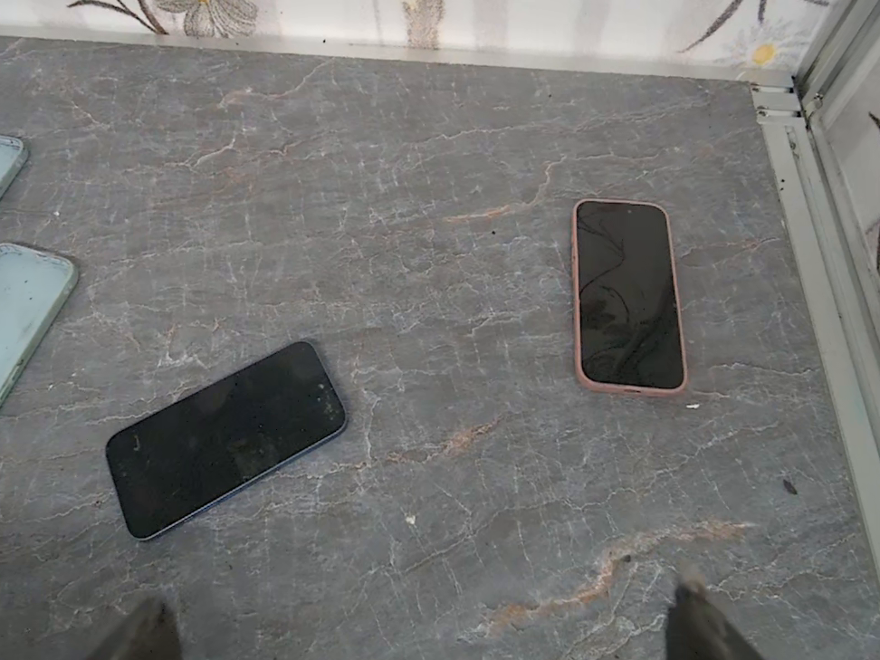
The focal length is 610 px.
- Rotate the picture so its right edge becomes the top. Is the pink-cased phone located at (627, 293) now below or above the black phone located at (226, 437)? Return JSON.
- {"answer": "above"}
- Suppose the pink-cased phone located at (627, 293) is dragged straight away from the black phone located at (226, 437). Which way does it move in the camera's view, right or left? Return JSON.
- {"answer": "right"}
